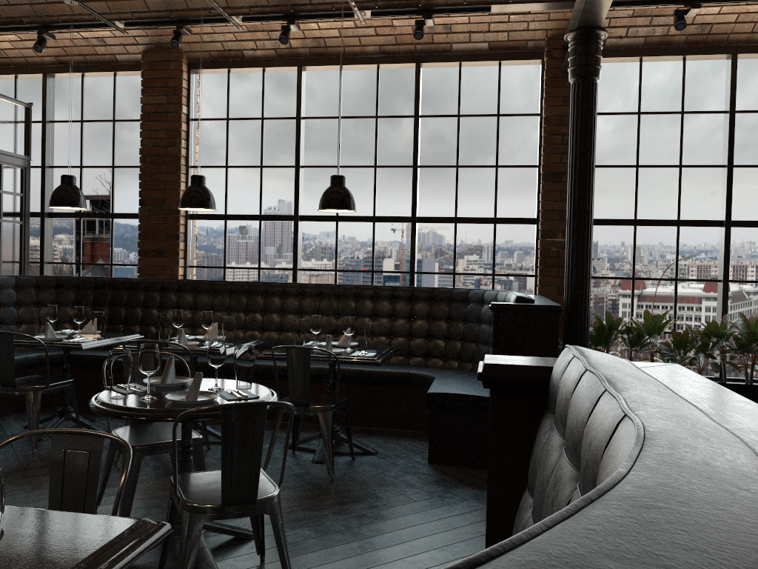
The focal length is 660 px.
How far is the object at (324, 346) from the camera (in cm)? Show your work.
Opposite edges: (312, 347), (348, 348)
Actual span ~ 25.4 cm
Apparent span = sqrt((348 - 312)**2 + (348 - 347)**2) = 36 px
Depth = focal length * actual span / apparent span = 660 * 25.4 / 36 = 465.7 cm
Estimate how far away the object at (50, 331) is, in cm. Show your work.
Opposite edges: (45, 322), (66, 337)
Actual span ~ 19.9 cm
Apparent span = sqrt((66 - 45)**2 + (337 - 322)**2) = 26 px
Depth = focal length * actual span / apparent span = 660 * 19.9 / 26 = 505.2 cm
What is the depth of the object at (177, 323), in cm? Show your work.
Opposite edges: (176, 309), (179, 338)
Actual span ~ 22.9 cm
Apparent span = sqrt((179 - 176)**2 + (338 - 309)**2) = 29 px
Depth = focal length * actual span / apparent span = 660 * 22.9 / 29 = 521.2 cm
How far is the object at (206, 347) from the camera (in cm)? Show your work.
Opposite edges: (197, 347), (227, 347)
Actual span ~ 22.1 cm
Apparent span = 227 - 197 = 30 px
Depth = focal length * actual span / apparent span = 660 * 22.1 / 30 = 486.2 cm
